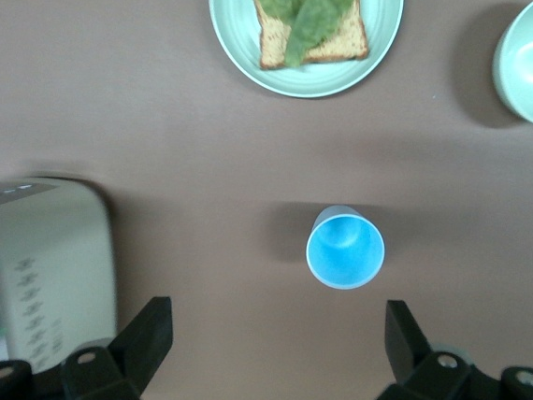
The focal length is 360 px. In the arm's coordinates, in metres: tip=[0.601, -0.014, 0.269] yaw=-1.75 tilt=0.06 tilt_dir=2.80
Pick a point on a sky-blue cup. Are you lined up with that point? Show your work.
Sky-blue cup: at (346, 244)
Going straight down, the gripper lands at: (296, 201)
Error right in the picture ~ 0.060 m
Error up in the picture ~ -0.053 m
Picture right, in the arm's axes = (cos(yaw), sin(yaw)) = (cos(-1.75), sin(-1.75)) = (-0.178, -0.984)
Picture up, in the arm's axes = (-sin(yaw), cos(yaw)) = (0.984, -0.178)
Move = error right * picture right + error up * picture up = 0.060 * (-0.178, -0.984) + (-0.053) * (0.984, -0.178) = (-0.063, -0.050) m
Goal = tip + move = (0.601, -0.014) + (-0.063, -0.050) = (0.538, -0.064) m
Distance to move = sqrt((-0.063)**2 + (-0.050)**2) = 0.080 m
Lined up (within 0.02 m)? 0.080 >= 0.02, so no
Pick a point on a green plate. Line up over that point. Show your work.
Green plate: at (234, 15)
Going straight down, the gripper lands at: (296, 201)
Error right in the picture ~ -0.062 m
Error up in the picture ~ 0.207 m
Picture right, in the arm's axes = (cos(yaw), sin(yaw)) = (cos(-1.75), sin(-1.75)) = (-0.178, -0.984)
Picture up, in the arm's axes = (-sin(yaw), cos(yaw)) = (0.984, -0.178)
Move = error right * picture right + error up * picture up = -0.062 * (-0.178, -0.984) + 0.207 * (0.984, -0.178) = (0.215, 0.024) m
Goal = tip + move = (0.601, -0.014) + (0.215, 0.024) = (0.816, 0.010) m
Distance to move = sqrt(0.215**2 + 0.024**2) = 0.216 m
Lined up to begin with (within 0.02 m)? 0.216 >= 0.02, so no
